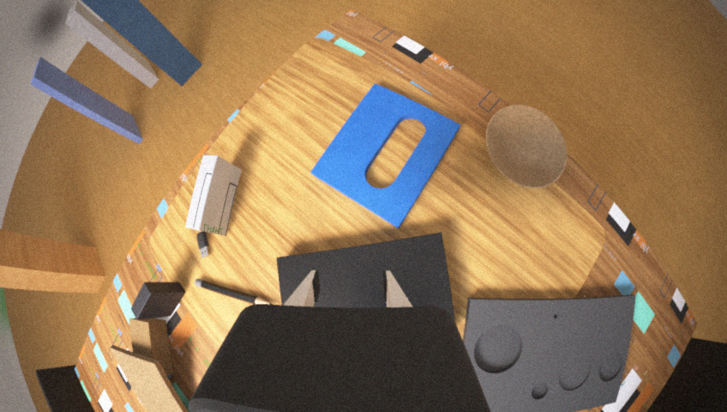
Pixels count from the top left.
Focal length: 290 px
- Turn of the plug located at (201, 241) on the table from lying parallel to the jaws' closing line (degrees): 69 degrees
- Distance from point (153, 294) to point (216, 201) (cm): 14.1 centimetres
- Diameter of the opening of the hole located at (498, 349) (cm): 5.3 centimetres
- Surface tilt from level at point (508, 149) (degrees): 0 degrees
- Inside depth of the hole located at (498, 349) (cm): 0.8 centimetres
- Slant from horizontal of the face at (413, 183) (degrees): 0 degrees
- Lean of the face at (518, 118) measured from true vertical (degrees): 35 degrees
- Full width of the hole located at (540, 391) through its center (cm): 2.1 centimetres
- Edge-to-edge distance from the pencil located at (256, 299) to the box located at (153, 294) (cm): 2.7 centimetres
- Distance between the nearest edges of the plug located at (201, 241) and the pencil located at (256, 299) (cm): 2.8 centimetres
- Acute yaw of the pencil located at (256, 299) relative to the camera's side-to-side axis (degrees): 8 degrees
